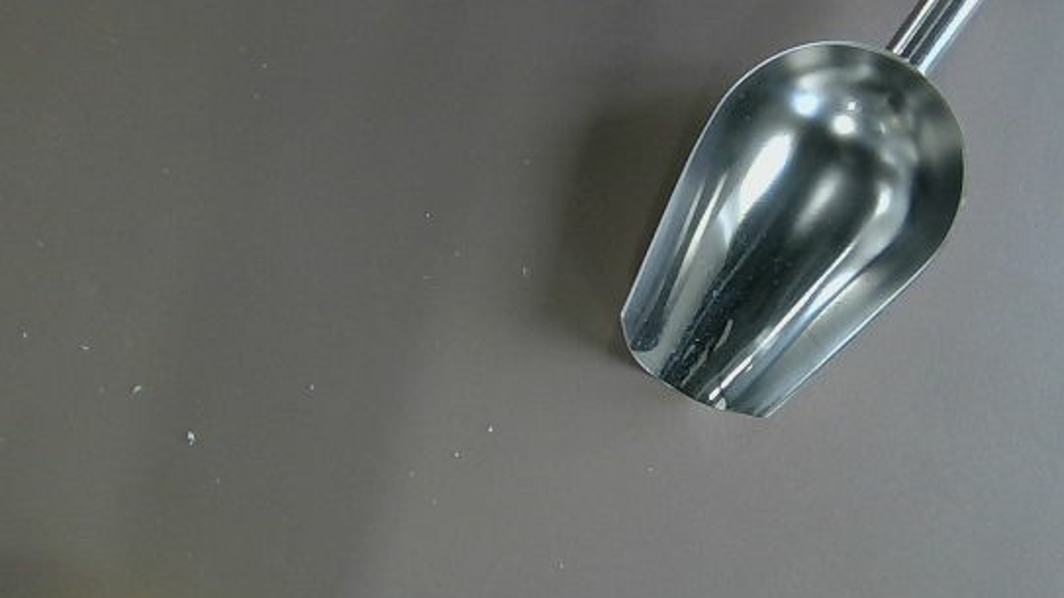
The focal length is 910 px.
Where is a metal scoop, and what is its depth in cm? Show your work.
Pixel: (816, 197)
Edges: (768, 59), (963, 163)
Size in pixels = √((963 - 768)² + (163 - 59)²) = 221 px
True size ≈ 7.9 cm
Distance from the camera = focal length × true size / size in pixels = 910 × 7.9 / 221 = 32.5 cm
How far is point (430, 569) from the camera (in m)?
0.354
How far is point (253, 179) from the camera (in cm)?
34.4
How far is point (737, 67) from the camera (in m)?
0.360
